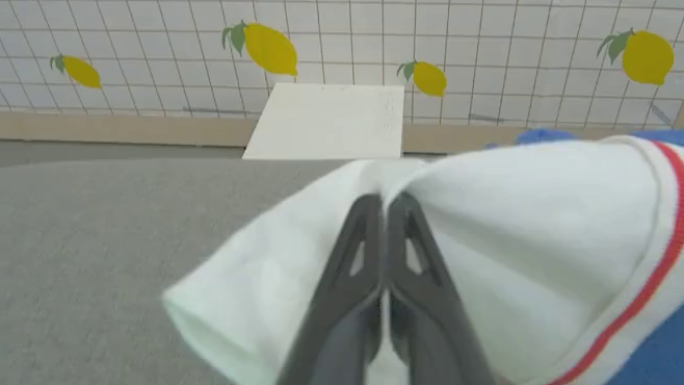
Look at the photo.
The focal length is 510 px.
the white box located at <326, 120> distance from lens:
29.8 inches.
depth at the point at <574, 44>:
29.0 inches.
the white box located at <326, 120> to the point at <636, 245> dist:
26.3 inches.
